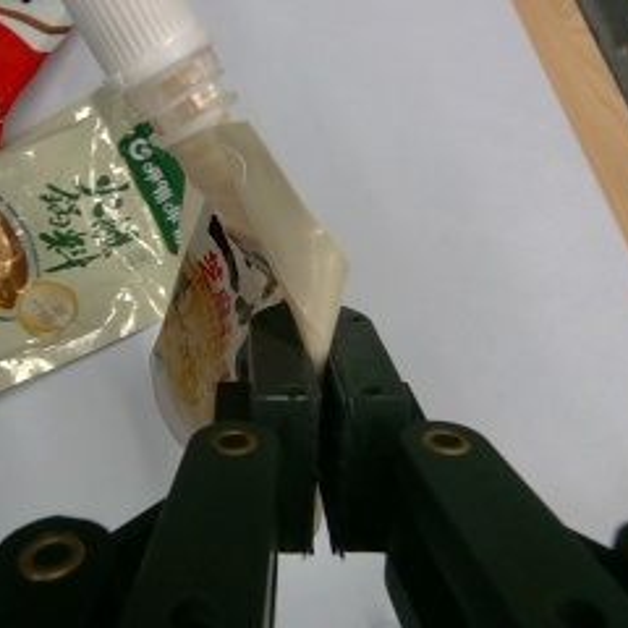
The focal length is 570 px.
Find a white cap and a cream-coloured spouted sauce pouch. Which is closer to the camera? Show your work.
White cap: at (142, 32), depth: about 8.5 cm
Cream-coloured spouted sauce pouch: at (27, 244), depth: about 27.7 cm
Comparison: 8.5 < 27.7
Closer: white cap
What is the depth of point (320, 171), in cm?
34.4
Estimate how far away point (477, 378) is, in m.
0.337
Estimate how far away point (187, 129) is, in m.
0.092
